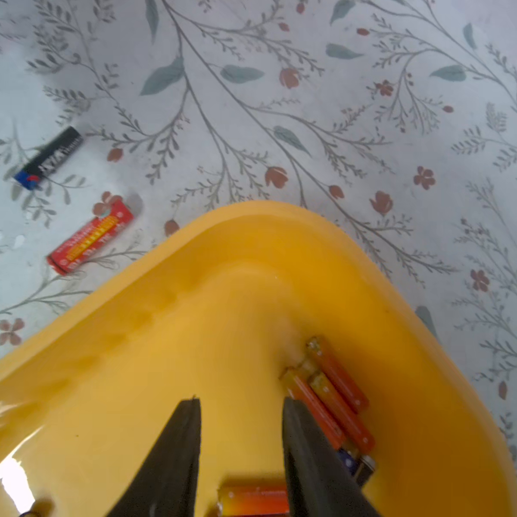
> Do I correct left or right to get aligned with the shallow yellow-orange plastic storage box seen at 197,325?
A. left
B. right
A. left
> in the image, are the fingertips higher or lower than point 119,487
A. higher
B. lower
A. higher
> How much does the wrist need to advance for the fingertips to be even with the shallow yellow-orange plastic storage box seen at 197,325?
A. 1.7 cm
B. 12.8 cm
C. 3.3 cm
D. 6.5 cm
D. 6.5 cm
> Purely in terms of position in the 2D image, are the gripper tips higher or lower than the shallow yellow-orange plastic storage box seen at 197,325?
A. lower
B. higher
A. lower
